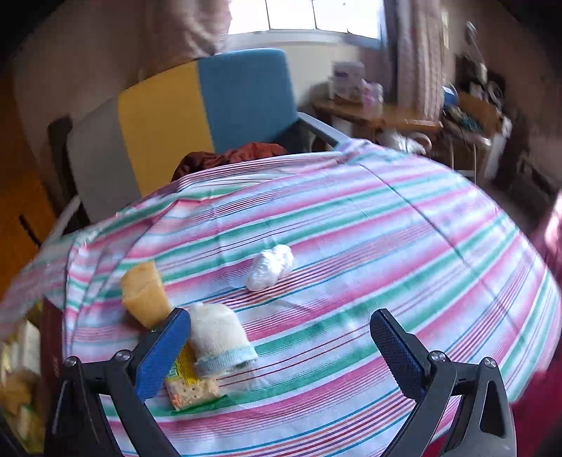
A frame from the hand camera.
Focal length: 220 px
in the picture how much farther away pixel [438, 218] is than pixel [296, 363]
A: 19.6 centimeters
B: 11.9 centimeters
B
What's the camera's distance to pixel [137, 135]?
A: 67.7 centimeters
B: 34.3 centimeters
A
whether pixel [185, 316] is farther from the viewer than pixel [118, 254]
A: No
B: Yes
A
